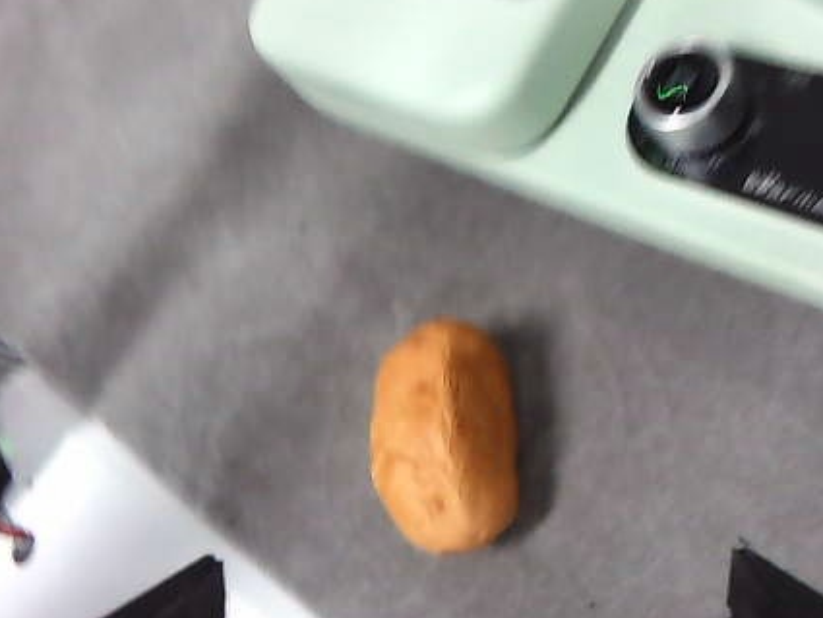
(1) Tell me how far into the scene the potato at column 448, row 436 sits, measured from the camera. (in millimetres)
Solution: I'd say 326 mm.
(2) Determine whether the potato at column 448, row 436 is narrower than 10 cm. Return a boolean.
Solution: true
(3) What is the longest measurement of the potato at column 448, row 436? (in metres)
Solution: About 0.092 m, I think.
